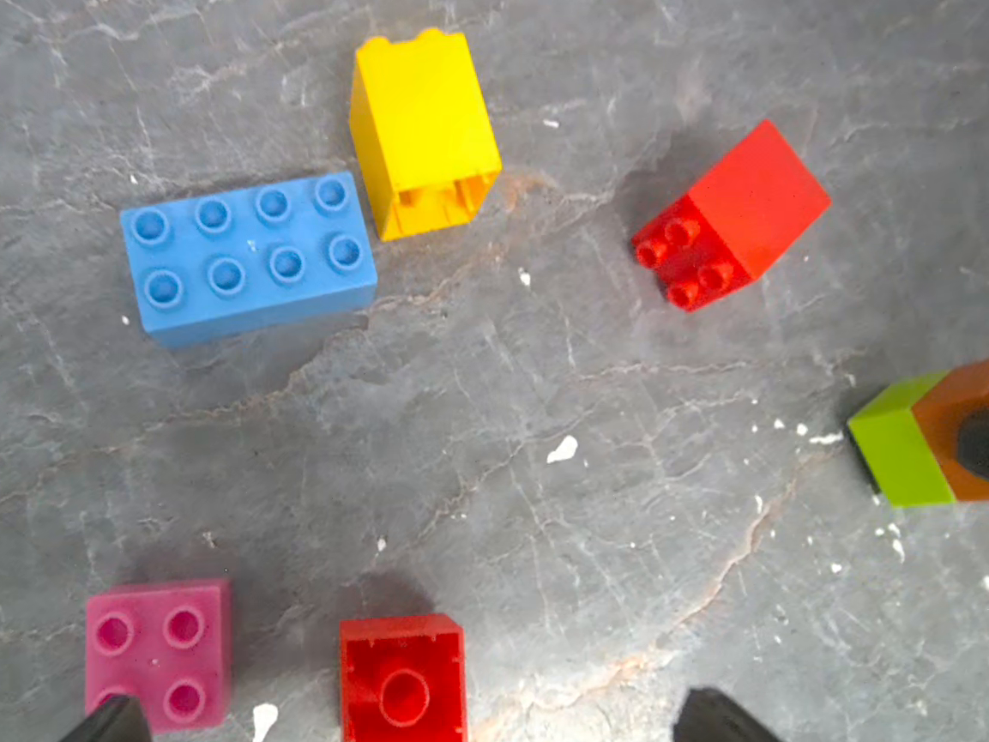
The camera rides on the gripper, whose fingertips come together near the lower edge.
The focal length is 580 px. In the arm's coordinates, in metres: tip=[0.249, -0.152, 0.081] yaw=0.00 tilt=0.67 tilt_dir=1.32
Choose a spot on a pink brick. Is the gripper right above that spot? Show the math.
Pink brick: pixel (159, 653)
Where the gripper would land: (367, 661)
Gap right in the image ≈ -0.052 m
Gap up in the image ≈ 0.004 m
Image right, in the arm's axes = (cos(yaw), sin(yaw)) = (cos(0.00), sin(0.00)) = (1.000, 0.000)
Image up, in the arm's axes = (-sin(yaw), cos(yaw)) = (0.000, 1.000)
Move = gap right · image right + gap up · image up = -0.052 · (1.000, 0.000) + 0.004 · (0.000, 1.000) = (-0.052, 0.004) m
New position = tip + move = (0.249, -0.152) + (-0.052, 0.004) = (0.197, -0.148) m
Length of the move = √((-0.052)² + 0.004²) = 0.052 m
Lined up (within 0.02 m)? 0.052 ≥ 0.02, so no
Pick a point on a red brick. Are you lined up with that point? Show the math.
Red brick: pixel (401, 694)
Where the gripper would land: (367, 661)
Gap right in the image ≈ 0.009 m
Gap up in the image ≈ -0.008 m
Image right, in the arm's axes = (cos(yaw), sin(yaw)) = (cos(0.00), sin(0.00)) = (1.000, 0.000)
Image up, in the arm's axes = (-sin(yaw), cos(yaw)) = (0.000, 1.000)
Move = gap right · image right + gap up · image up = 0.009 · (1.000, 0.000) + (-0.008) · (0.000, 1.000) = (0.009, -0.008) m
New position = tip + move = (0.249, -0.152) + (0.009, -0.008) = (0.258, -0.160) m
Length of the move = √(0.009² + (-0.008)²) = 0.012 m
Lined up (within 0.02 m)? 0.012 < 0.02, so yes
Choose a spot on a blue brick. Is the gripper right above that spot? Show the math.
Blue brick: pixel (251, 256)
Where the gripper would land: (367, 661)
Gap right in the image ≈ -0.034 m
Gap up in the image ≈ 0.101 m
Image right, in the arm's axes = (cos(yaw), sin(yaw)) = (cos(0.00), sin(0.00)) = (1.000, 0.000)
Image up, in the arm's axes = (-sin(yaw), cos(yaw)) = (0.000, 1.000)
Move = gap right · image right + gap up · image up = -0.034 · (1.000, 0.000) + 0.101 · (0.000, 1.000) = (-0.034, 0.101) m
New position = tip + move = (0.249, -0.152) + (-0.034, 0.101) = (0.215, -0.051) m
Length of the move = √((-0.034)² + 0.101²) = 0.107 m
Lined up (within 0.02 m)? 0.107 ≥ 0.02, so no
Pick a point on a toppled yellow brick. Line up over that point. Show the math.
Toppled yellow brick: pixel (425, 132)
Where the gripper would land: (367, 661)
Gap right in the image ≈ 0.011 m
Gap up in the image ≈ 0.131 m
Image right, in the arm's axes = (cos(yaw), sin(yaw)) = (cos(0.00), sin(0.00)) = (1.000, 0.000)
Image up, in the arm's axes = (-sin(yaw), cos(yaw)) = (0.000, 1.000)
Move = gap right · image right + gap up · image up = 0.011 · (1.000, 0.000) + 0.131 · (0.000, 1.000) = (0.011, 0.131) m
New position = tip + move = (0.249, -0.152) + (0.011, 0.131) = (0.260, -0.021) m
Length of the move = √(0.011² + 0.131²) = 0.131 m
Lined up already (within 0.02 m)? 0.131 ≥ 0.02, so no
